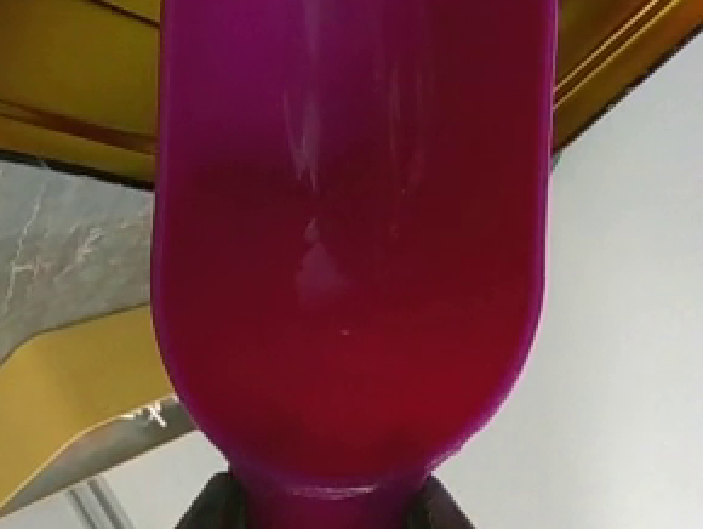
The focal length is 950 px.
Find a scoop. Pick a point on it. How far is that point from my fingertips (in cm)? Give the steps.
Where the fingertips would meet: at (327, 489), depth: about 14.9 cm
Scoop: at (357, 8), depth: about 11.1 cm
Forward = object depth - fingertip depth = 11.1 - 14.9 = -3.8 cm
Right of the fingertips: about 0.4 cm
Down from the fingertips: about -6.1 cm
Distance = sqrt(forward^2 + right^2 + down^2) = sqrt((-3.8)^2 + 0.4^2 + (-6.1)^2) = 7.2 cm
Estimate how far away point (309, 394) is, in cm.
12.1
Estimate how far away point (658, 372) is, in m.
0.583
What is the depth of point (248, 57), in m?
0.114
